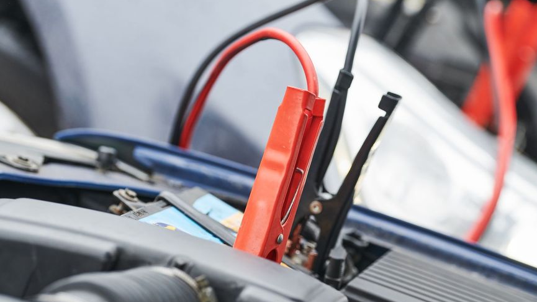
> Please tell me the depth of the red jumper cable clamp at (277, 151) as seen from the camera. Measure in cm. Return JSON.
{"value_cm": 83.7}
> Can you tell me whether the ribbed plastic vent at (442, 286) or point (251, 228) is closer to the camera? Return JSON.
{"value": "point (251, 228)"}
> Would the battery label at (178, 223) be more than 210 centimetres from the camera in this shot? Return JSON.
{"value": false}
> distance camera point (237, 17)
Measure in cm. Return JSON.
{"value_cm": 140.7}
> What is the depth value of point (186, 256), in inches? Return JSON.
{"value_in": 30.0}
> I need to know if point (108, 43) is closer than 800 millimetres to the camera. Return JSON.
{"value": false}
